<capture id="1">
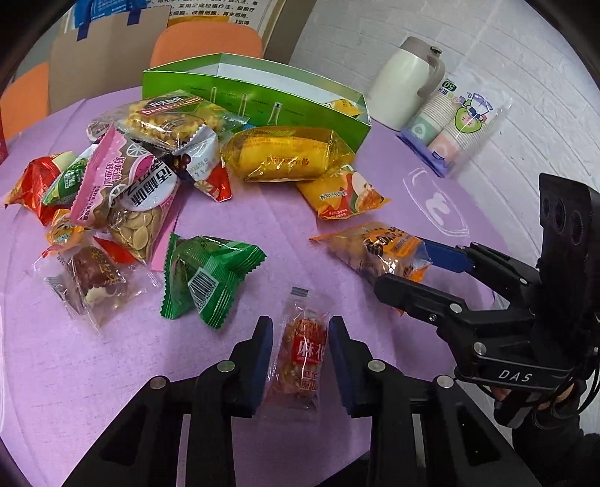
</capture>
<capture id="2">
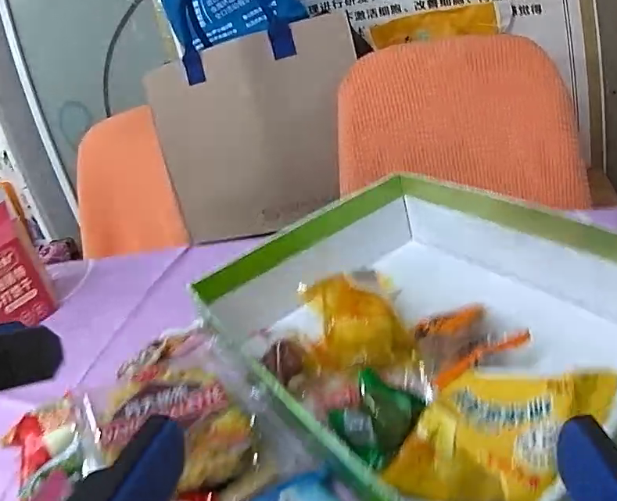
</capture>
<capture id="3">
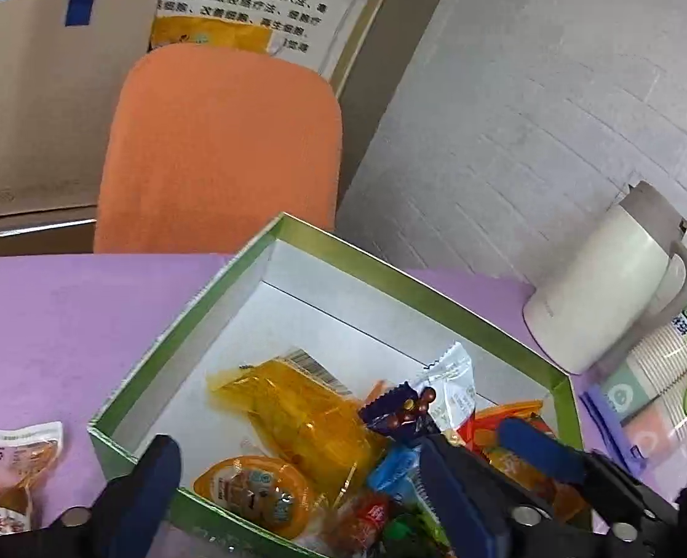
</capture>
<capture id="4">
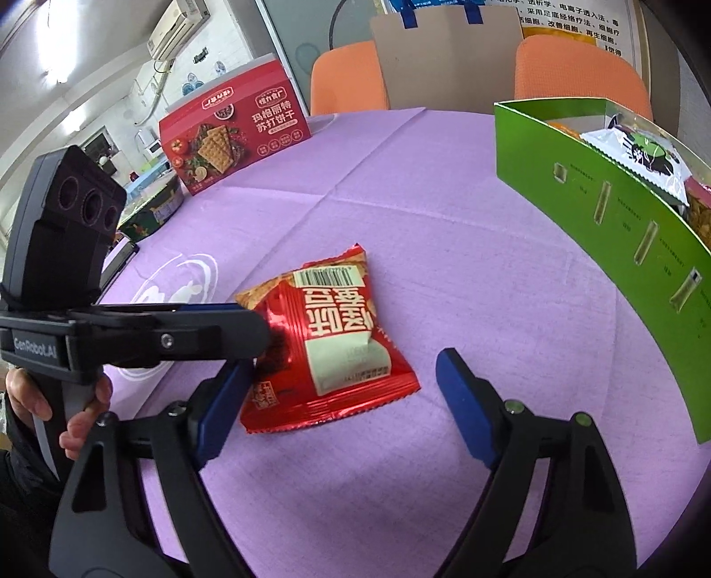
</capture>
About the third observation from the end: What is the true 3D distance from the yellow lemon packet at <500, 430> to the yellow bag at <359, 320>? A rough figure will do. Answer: 118 mm
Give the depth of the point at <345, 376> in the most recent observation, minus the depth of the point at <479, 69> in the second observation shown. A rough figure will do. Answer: -520 mm
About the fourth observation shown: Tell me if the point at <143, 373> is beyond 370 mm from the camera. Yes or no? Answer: no
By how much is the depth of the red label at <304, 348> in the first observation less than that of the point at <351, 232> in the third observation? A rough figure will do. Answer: 949 mm
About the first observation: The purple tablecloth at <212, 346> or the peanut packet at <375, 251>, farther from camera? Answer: the peanut packet
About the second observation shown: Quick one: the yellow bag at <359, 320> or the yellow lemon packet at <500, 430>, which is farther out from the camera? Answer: the yellow bag
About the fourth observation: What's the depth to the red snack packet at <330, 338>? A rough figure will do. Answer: 113 mm
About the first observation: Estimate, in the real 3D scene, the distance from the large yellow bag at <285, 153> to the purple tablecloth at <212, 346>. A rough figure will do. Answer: 144 mm
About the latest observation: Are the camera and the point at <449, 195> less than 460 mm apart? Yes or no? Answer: yes
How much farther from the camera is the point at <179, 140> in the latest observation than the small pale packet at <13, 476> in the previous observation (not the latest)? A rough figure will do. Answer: 220 mm
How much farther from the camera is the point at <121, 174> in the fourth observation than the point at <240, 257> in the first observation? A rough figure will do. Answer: 2711 mm
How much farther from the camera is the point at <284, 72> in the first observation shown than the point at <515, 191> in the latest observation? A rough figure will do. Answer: 122 mm
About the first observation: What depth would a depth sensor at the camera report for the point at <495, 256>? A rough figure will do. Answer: 140 mm
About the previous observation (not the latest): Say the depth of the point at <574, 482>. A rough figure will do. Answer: 151 mm
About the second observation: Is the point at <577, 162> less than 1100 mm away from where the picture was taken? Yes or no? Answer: yes
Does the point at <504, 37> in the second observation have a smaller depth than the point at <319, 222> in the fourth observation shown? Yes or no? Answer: no
